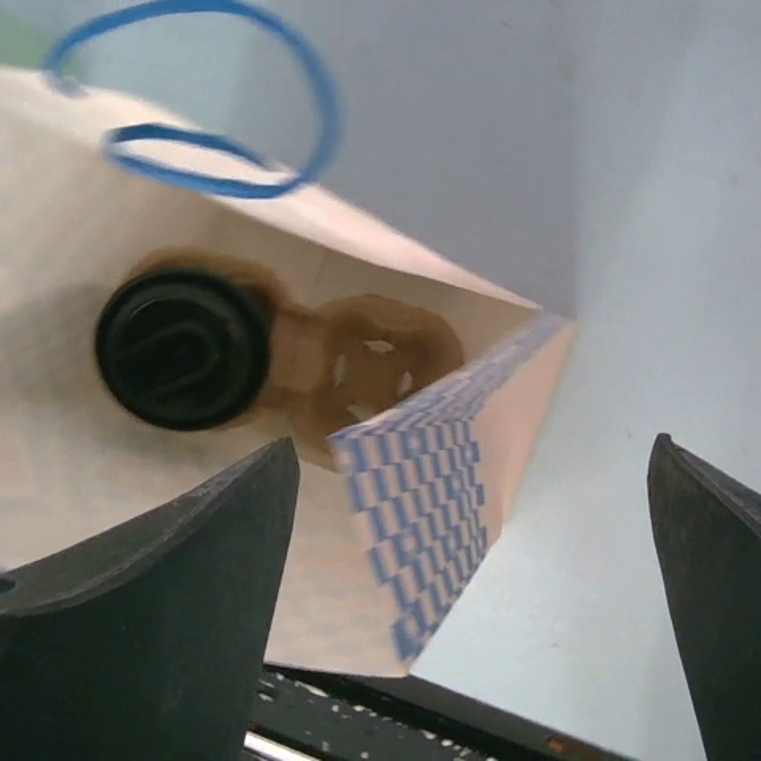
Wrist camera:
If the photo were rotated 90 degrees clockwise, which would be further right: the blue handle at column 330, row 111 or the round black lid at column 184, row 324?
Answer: The blue handle.
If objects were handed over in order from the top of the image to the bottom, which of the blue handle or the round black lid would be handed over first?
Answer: The blue handle.
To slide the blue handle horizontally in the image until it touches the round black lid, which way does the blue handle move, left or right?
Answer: Left.
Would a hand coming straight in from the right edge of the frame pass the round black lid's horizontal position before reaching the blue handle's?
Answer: No.
